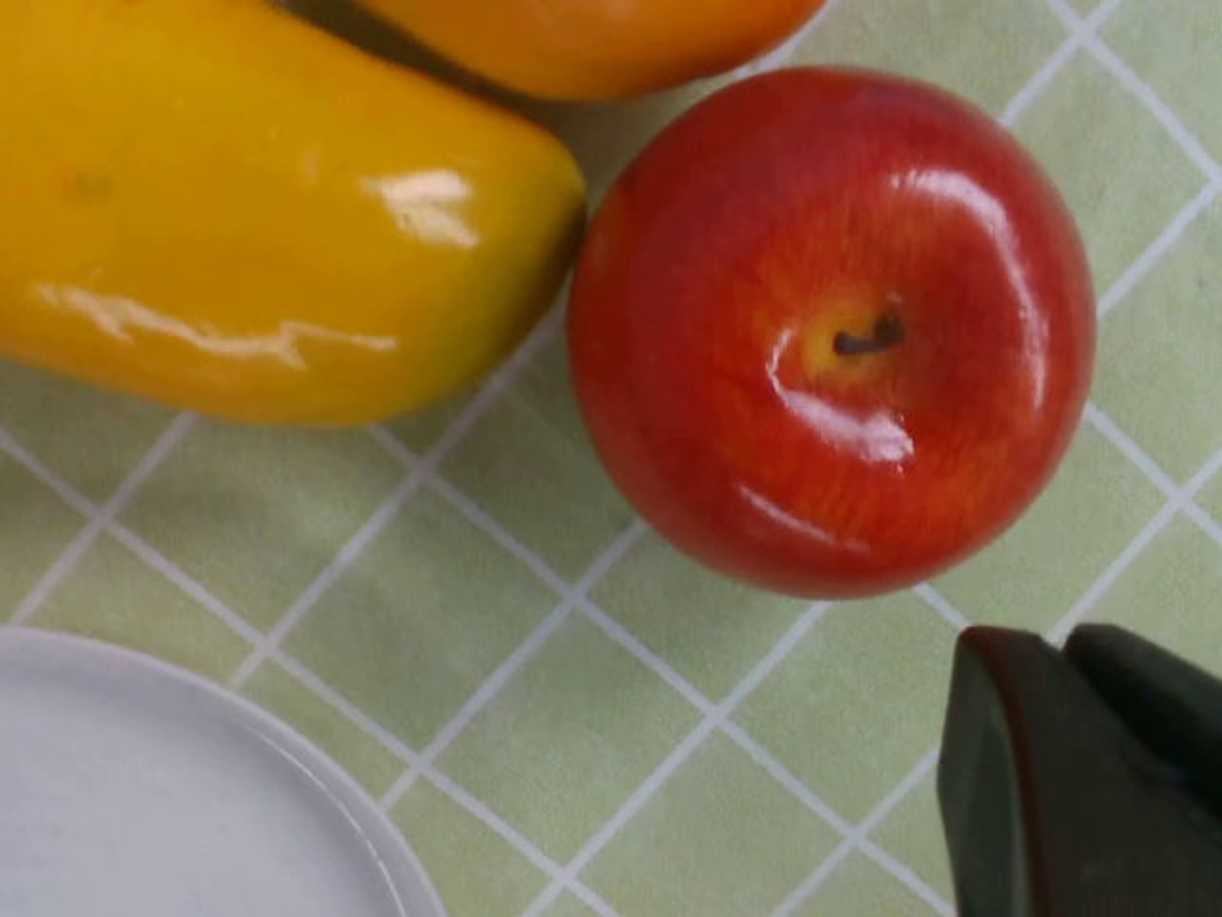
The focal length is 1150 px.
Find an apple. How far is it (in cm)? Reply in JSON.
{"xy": [833, 297], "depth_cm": 15.9}
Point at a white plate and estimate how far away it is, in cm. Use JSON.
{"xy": [159, 797], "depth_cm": 23.2}
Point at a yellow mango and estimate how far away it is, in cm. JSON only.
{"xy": [270, 228], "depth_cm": 16.4}
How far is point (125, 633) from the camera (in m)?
0.228
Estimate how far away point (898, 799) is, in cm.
23.9
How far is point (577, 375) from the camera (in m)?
0.180
